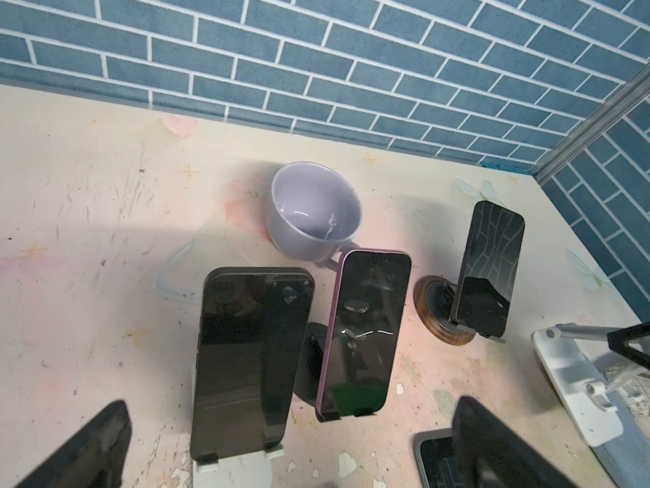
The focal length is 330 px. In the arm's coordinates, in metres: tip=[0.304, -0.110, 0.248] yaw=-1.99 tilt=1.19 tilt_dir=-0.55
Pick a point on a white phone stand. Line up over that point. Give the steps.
White phone stand: pixel (234, 469)
Spot straight below the gripper: (192, 484)
Gap right in the picture ≈ 0.033 m
Gap up in the picture ≈ 0.009 m
Picture right, in the arm's axes = (cos(yaw), sin(yaw)) = (cos(-1.99), sin(-1.99)) = (-0.407, -0.913)
Picture up, in the arm's axes = (-sin(yaw), cos(yaw)) = (0.913, -0.407)
Move = gap right × picture right + gap up × picture up = 0.033 × (-0.407, -0.913) + 0.009 × (0.913, -0.407) = (-0.005, -0.034) m
Goal = tip + move = (0.304, -0.110) + (-0.005, -0.034) = (0.299, -0.144) m
Distance to move = √((-0.005)² + (-0.034)²) = 0.034 m
Already lined up (within 0.02 m)? 0.034 ≥ 0.02, so no
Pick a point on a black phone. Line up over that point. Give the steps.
Black phone: pixel (249, 360)
Spot straight below the gripper: (192, 484)
Gap right in the picture ≈ 0.014 m
Gap up in the picture ≈ 0.054 m
Picture right, in the arm's axes = (cos(yaw), sin(yaw)) = (cos(-1.99), sin(-1.99)) = (-0.407, -0.913)
Picture up, in the arm's axes = (-sin(yaw), cos(yaw)) = (0.913, -0.407)
Move = gap right × picture right + gap up × picture up = 0.014 × (-0.407, -0.913) + 0.054 × (0.913, -0.407) = (0.044, -0.035) m
Goal = tip + move = (0.304, -0.110) + (0.044, -0.035) = (0.348, -0.145) m
Distance to move = √(0.044² + (-0.035)²) = 0.056 m
Already lined up (within 0.02 m)? 0.056 ≥ 0.02, so no
